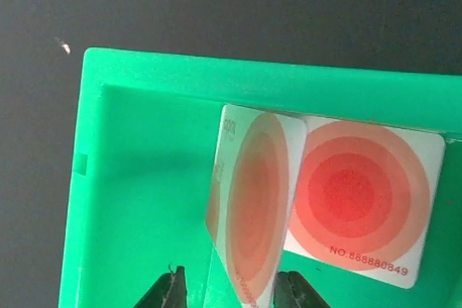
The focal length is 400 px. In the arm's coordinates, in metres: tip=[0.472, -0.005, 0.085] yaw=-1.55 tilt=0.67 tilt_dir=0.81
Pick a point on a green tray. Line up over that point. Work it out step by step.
Green tray: pixel (156, 171)
Where the gripper would land: (314, 239)
Error right in the image ≈ -0.044 m
Error up in the image ≈ 0.028 m
Image right, in the arm's axes = (cos(yaw), sin(yaw)) = (cos(-1.55), sin(-1.55)) = (0.021, -1.000)
Image up, in the arm's axes = (-sin(yaw), cos(yaw)) = (1.000, 0.021)
Move = error right × image right + error up × image up = -0.044 × (0.021, -1.000) + 0.028 × (1.000, 0.021) = (0.027, 0.045) m
Goal = tip + move = (0.472, -0.005) + (0.027, 0.045) = (0.499, 0.040) m
Distance to move = √(0.027² + 0.045²) = 0.052 m
Lined up before moving (within 0.02 m)? 0.052 ≥ 0.02, so no
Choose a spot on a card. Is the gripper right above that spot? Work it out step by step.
Card: pixel (259, 148)
Where the gripper would land: (314, 239)
Error right in the image ≈ -0.010 m
Error up in the image ≈ 0.035 m
Image right, in the arm's axes = (cos(yaw), sin(yaw)) = (cos(-1.55), sin(-1.55)) = (0.021, -1.000)
Image up, in the arm's axes = (-sin(yaw), cos(yaw)) = (1.000, 0.021)
Move = error right × image right + error up × image up = -0.010 × (0.021, -1.000) + 0.035 × (1.000, 0.021) = (0.035, 0.011) m
Goal = tip + move = (0.472, -0.005) + (0.035, 0.011) = (0.507, 0.006) m
Distance to move = √(0.035² + 0.011²) = 0.037 m
Lined up (within 0.02 m)? 0.037 ≥ 0.02, so no
